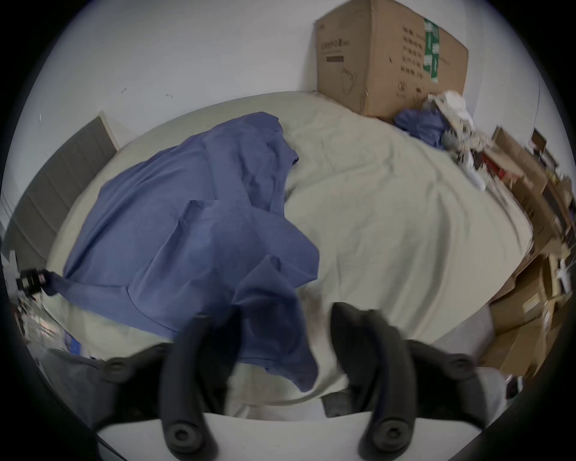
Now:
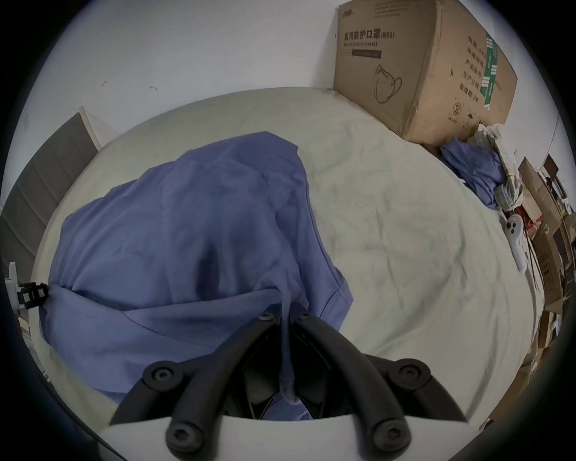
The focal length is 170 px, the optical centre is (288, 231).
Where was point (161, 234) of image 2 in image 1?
[205, 157]
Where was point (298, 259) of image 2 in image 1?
[276, 151]
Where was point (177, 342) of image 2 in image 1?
[211, 188]
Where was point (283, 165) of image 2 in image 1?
[271, 125]
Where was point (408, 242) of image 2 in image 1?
[341, 149]
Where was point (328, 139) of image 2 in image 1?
[301, 117]
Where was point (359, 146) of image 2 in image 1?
[321, 119]
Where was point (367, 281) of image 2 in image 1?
[312, 159]
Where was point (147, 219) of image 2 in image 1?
[193, 154]
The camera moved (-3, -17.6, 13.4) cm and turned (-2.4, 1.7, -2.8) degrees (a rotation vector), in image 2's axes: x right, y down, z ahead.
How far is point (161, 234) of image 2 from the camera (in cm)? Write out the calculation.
Match in image 1: (205, 157)
Lens distortion: too large to triangulate
Depth ≈ 15.7 cm
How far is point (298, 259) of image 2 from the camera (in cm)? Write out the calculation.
Match in image 1: (276, 151)
Lens distortion: too large to triangulate
Depth ≈ 13.8 cm
